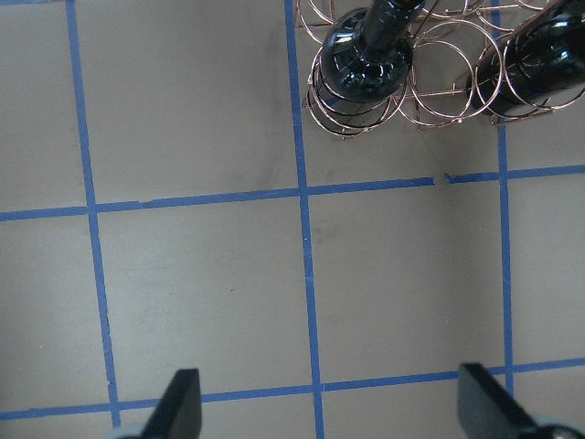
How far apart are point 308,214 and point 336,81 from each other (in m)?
0.20

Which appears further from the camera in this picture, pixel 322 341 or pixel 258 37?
pixel 322 341

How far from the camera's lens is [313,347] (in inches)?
20.24

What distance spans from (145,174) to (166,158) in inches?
1.20

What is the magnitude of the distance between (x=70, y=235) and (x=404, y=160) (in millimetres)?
400

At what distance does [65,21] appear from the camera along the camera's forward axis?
47.1 centimetres

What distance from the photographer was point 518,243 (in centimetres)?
51.2

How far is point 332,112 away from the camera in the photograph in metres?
0.39

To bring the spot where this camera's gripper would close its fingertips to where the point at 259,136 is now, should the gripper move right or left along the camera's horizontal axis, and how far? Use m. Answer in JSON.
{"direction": "left", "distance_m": 0.056}

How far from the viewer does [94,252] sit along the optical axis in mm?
495

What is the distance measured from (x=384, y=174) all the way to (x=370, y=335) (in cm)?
19.6

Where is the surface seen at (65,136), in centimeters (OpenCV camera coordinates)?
(-26.6, -9.2, 48.2)

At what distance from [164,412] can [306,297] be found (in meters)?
0.40

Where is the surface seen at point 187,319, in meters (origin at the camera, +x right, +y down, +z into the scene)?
(-0.132, 0.123, 0.506)

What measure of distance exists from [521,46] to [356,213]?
234mm

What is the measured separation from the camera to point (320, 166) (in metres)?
0.49

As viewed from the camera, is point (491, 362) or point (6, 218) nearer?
point (6, 218)

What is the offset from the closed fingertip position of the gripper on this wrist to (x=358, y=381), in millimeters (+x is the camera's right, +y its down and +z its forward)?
(64, 143, 360)

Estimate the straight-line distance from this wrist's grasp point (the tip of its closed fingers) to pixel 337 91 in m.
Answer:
0.24

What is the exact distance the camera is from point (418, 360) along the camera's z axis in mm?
520

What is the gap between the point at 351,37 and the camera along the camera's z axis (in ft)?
1.00

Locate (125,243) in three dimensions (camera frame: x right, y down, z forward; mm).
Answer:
(-202, 32, 495)

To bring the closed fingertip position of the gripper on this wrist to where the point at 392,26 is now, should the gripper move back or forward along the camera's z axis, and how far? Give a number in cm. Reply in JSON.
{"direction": "forward", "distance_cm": 9.2}

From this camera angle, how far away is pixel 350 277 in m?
0.51
